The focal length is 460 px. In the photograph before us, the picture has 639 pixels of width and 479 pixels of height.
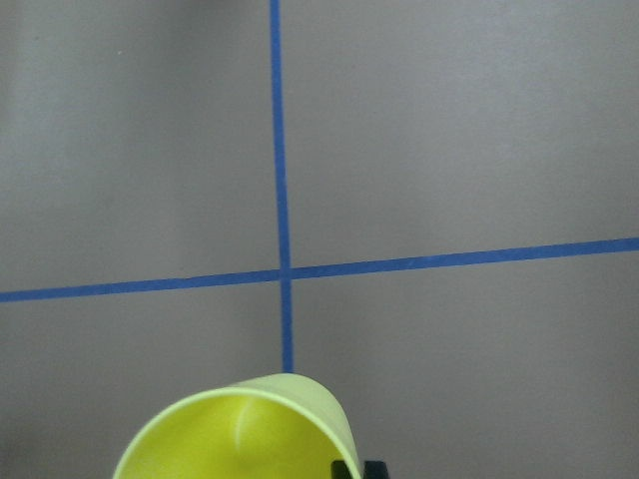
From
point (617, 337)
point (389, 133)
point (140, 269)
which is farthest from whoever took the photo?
point (140, 269)

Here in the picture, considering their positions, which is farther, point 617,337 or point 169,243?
point 169,243

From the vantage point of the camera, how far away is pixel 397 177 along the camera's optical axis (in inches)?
15.87

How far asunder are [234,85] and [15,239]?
0.28 metres

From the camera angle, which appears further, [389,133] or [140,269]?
[140,269]

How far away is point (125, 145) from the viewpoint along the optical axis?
0.47m

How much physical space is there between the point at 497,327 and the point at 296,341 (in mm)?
166

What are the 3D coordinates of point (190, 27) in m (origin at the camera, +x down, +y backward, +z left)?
(-0.217, -0.473, 0.133)

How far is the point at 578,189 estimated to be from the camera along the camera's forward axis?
37.1cm

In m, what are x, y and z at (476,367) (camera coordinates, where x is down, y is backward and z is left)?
(0.103, -0.364, -0.124)

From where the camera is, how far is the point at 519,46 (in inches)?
15.77

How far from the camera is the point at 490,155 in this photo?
390 millimetres

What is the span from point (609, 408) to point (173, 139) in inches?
17.30

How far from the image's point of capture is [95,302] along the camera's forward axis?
0.44 meters

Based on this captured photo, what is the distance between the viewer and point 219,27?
0.47 metres

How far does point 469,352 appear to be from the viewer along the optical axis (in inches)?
14.45

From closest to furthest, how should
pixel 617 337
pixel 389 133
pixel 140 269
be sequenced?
pixel 617 337 < pixel 389 133 < pixel 140 269

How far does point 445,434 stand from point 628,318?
165 millimetres

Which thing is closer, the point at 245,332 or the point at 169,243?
the point at 245,332

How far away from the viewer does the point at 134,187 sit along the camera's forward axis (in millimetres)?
455

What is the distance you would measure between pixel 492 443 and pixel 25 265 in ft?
1.52

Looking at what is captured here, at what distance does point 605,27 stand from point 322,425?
0.41 m

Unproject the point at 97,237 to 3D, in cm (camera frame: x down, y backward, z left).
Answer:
(-0.1, -45.3, 21.9)
